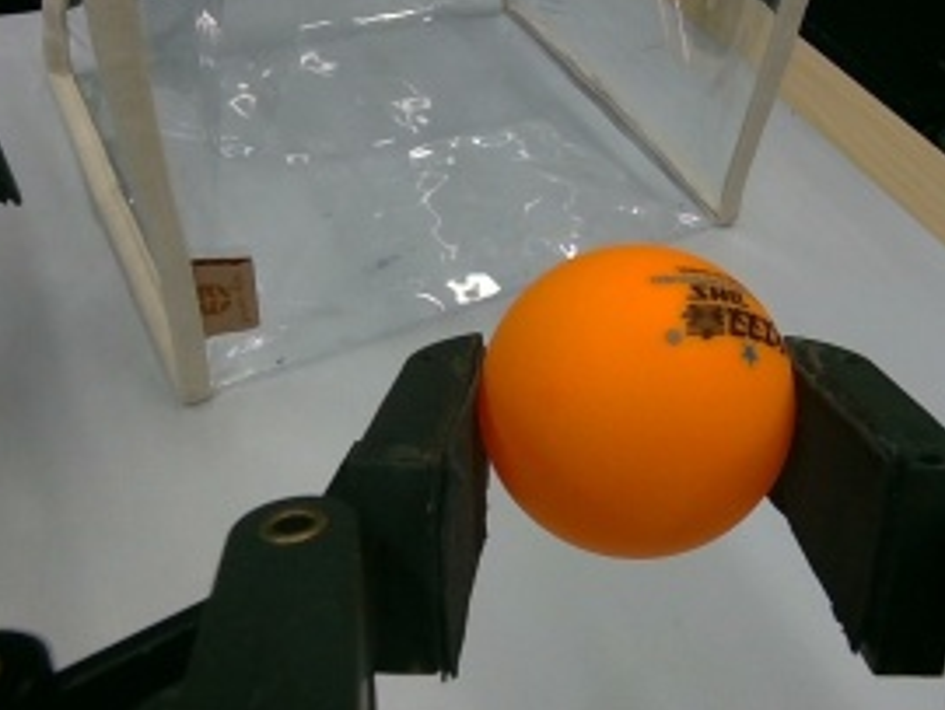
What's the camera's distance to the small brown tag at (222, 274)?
The small brown tag at (222, 274) sits about 23.3 centimeters away.
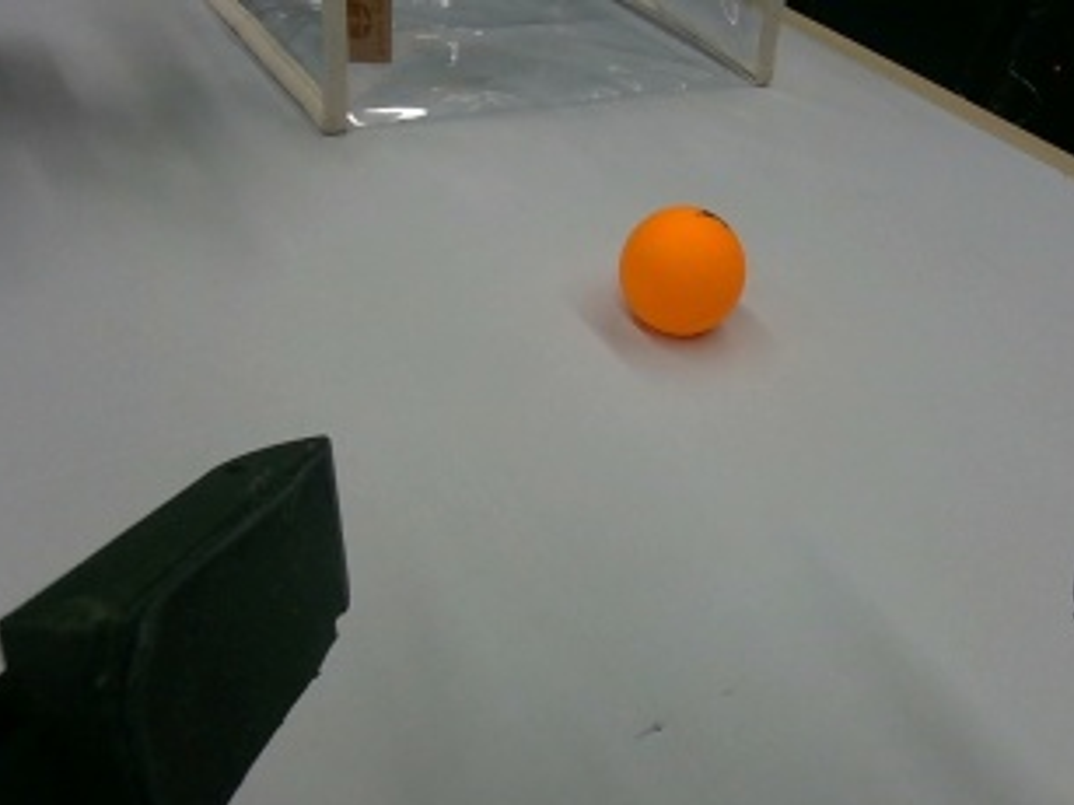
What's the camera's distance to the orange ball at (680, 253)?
The orange ball at (680, 253) sits about 22.7 centimeters away.
